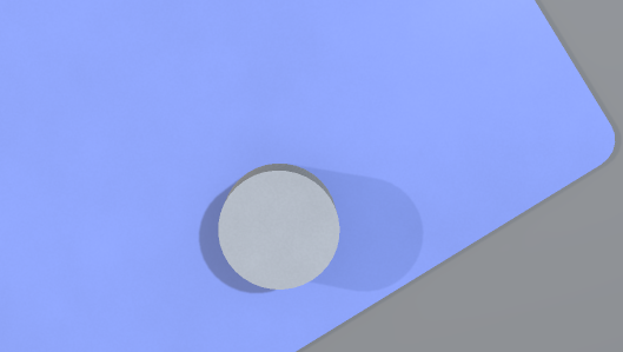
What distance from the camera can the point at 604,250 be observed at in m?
0.265

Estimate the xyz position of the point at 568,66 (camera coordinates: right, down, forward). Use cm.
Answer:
(8.1, -3.5, 25.3)

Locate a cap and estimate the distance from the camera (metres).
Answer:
(278, 226), 0.243 metres

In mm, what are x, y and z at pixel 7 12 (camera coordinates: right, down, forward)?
(-97, -52, 246)

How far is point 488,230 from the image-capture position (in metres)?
0.261

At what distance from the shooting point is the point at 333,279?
0.862ft

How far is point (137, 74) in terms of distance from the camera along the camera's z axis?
25.0 cm

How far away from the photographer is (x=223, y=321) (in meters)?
0.264

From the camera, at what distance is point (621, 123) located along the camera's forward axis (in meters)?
0.258

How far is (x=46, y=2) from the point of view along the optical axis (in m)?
0.246

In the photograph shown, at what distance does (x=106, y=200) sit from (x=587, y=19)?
16.4cm

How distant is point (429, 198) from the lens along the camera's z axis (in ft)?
0.850
